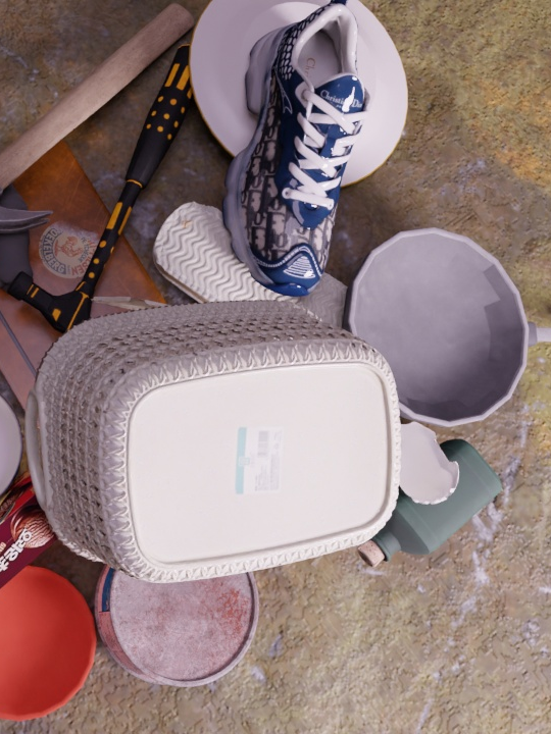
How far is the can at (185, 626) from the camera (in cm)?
77.5
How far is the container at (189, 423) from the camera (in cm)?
63.8
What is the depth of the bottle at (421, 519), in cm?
81.9
